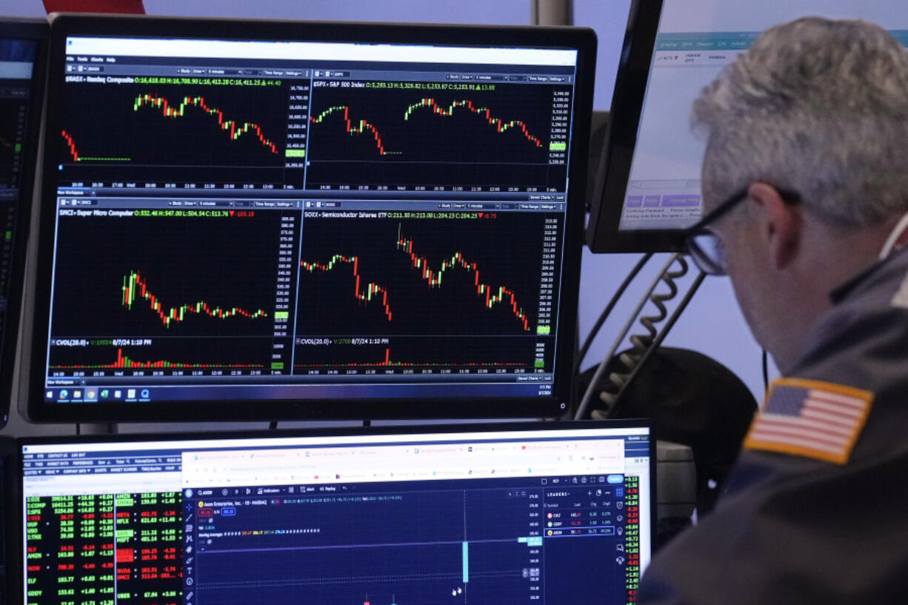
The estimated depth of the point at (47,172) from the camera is 1.6 metres.
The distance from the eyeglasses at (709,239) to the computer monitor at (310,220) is 0.4 metres.
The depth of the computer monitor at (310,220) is 1.6 metres.
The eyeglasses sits 1.4 metres from the camera.
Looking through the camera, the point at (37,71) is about 1.6 metres away.
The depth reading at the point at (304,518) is 1.6 metres.
